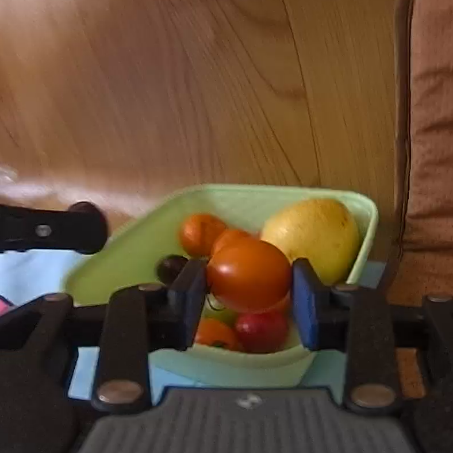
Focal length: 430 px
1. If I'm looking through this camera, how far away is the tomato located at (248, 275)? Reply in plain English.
The camera is separated from the tomato located at (248, 275) by 13.0cm.
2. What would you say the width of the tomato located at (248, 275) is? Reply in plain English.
Side to side, the width of the tomato located at (248, 275) is about 2.6cm.
